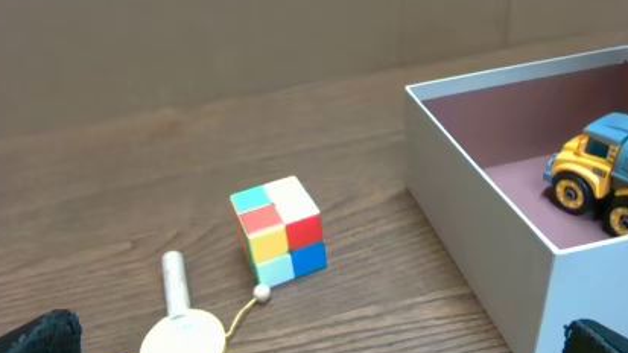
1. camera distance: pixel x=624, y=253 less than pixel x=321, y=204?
Yes
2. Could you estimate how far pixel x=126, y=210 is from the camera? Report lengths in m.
0.434
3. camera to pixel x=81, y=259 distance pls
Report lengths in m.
0.386
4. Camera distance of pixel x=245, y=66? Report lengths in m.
0.591
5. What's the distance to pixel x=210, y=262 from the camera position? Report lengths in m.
0.368
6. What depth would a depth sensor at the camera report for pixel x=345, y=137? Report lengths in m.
0.497
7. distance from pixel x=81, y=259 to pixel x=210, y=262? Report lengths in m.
0.105
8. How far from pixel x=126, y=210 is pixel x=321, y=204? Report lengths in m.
0.171
